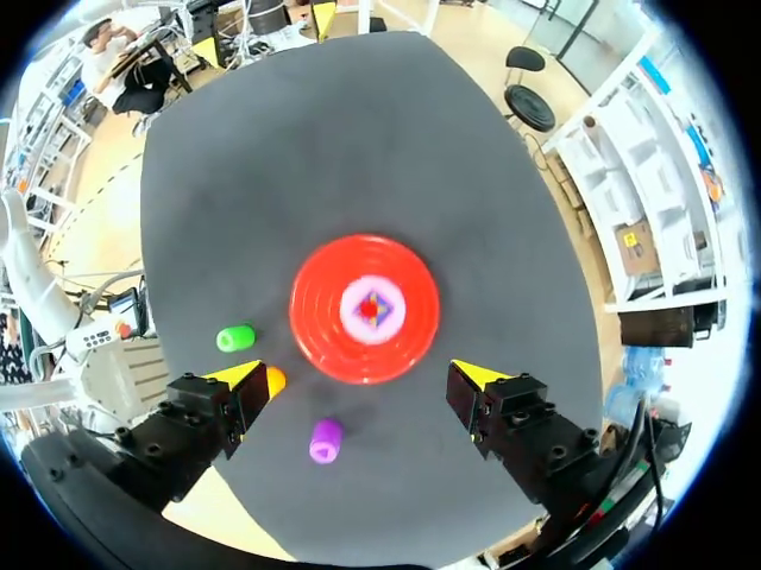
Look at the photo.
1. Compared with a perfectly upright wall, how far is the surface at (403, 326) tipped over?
Approx. 87 degrees
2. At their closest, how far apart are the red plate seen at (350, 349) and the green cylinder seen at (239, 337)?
Approx. 5 cm
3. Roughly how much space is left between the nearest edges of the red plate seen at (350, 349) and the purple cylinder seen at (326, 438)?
Approx. 6 cm
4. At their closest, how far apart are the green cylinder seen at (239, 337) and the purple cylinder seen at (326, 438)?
Approx. 12 cm
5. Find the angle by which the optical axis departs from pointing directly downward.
Approx. 7 degrees
